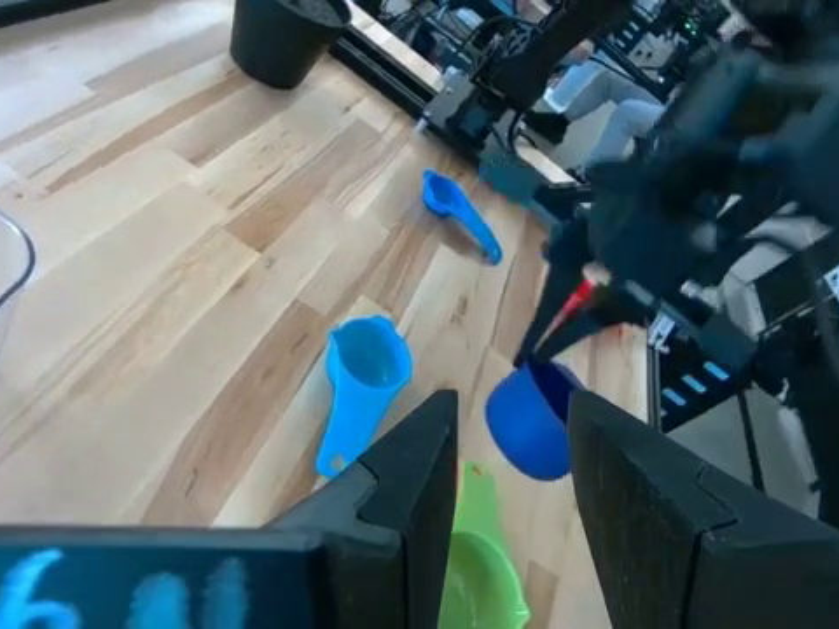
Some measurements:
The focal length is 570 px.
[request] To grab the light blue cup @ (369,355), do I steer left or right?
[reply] Left.
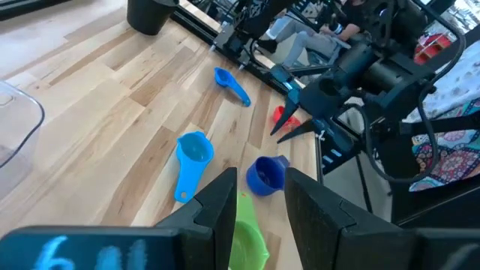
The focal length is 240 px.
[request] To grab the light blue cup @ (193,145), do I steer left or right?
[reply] Left.
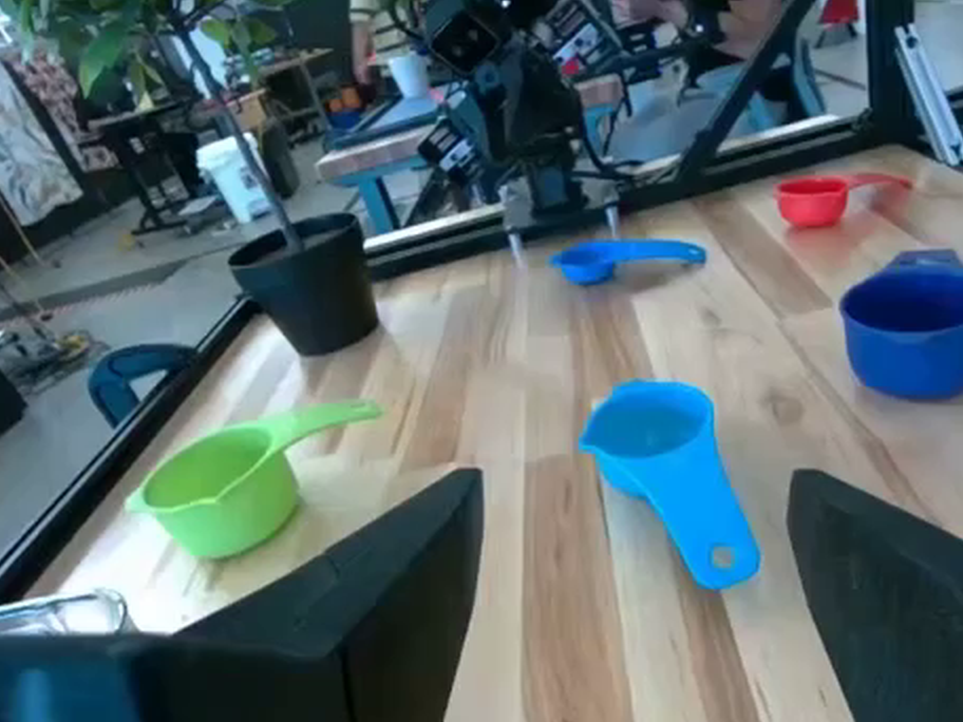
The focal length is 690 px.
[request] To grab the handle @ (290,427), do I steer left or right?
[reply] Left.
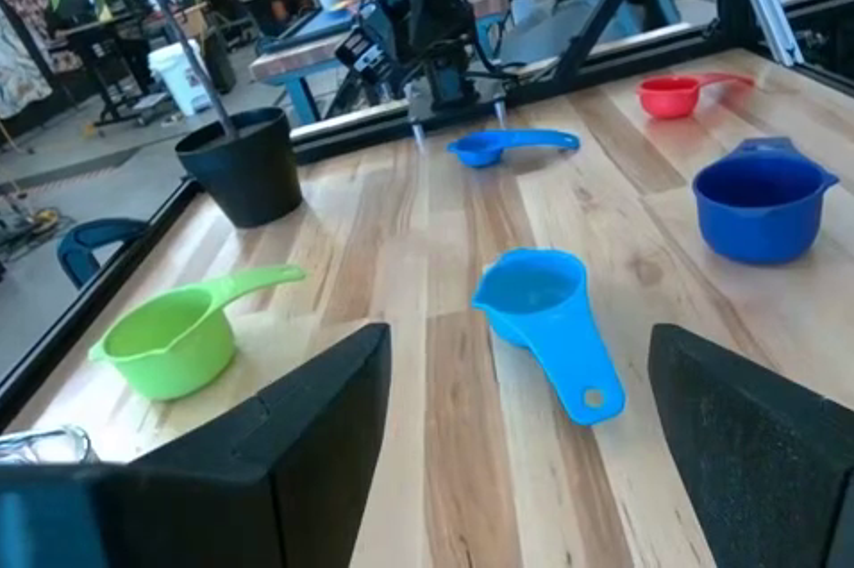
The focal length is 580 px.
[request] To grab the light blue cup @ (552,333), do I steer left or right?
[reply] Right.
